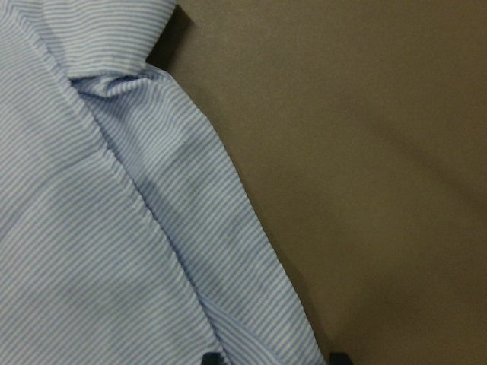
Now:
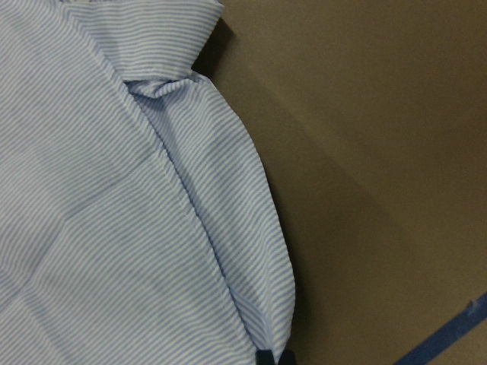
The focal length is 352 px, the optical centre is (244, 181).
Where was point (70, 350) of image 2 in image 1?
out of view
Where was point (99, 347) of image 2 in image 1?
out of view
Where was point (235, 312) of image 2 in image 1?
out of view
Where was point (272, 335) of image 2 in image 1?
out of view
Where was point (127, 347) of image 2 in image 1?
out of view
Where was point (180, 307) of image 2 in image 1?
out of view
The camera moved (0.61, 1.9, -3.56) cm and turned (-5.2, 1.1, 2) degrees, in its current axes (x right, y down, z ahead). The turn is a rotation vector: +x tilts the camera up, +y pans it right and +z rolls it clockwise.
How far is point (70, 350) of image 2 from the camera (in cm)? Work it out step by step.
Match in image 1: out of view, so can't triangulate
Depth ≈ 20.2 cm
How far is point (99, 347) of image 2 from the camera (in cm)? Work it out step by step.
Match in image 1: out of view, so can't triangulate
Depth ≈ 19.8 cm
